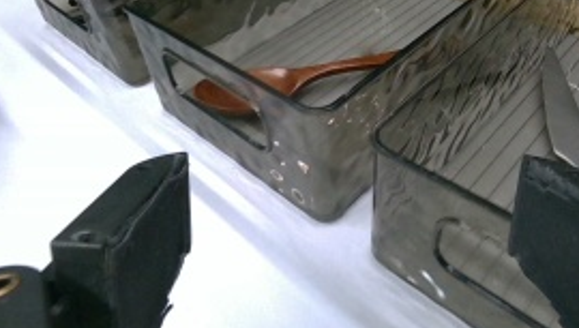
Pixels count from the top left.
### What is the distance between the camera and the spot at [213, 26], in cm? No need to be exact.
31

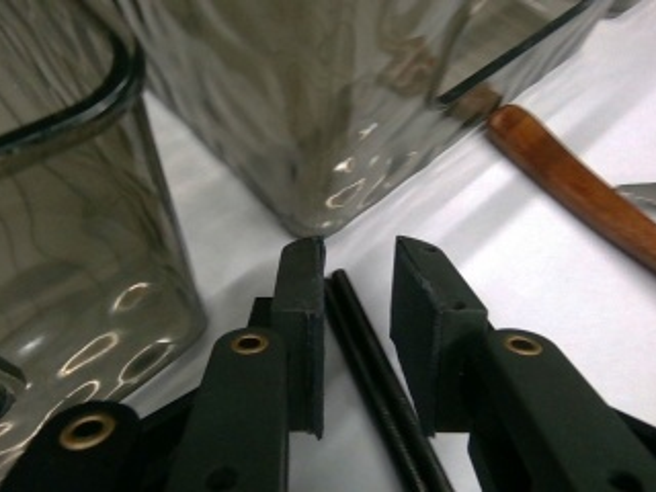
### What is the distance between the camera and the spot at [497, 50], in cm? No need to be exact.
17

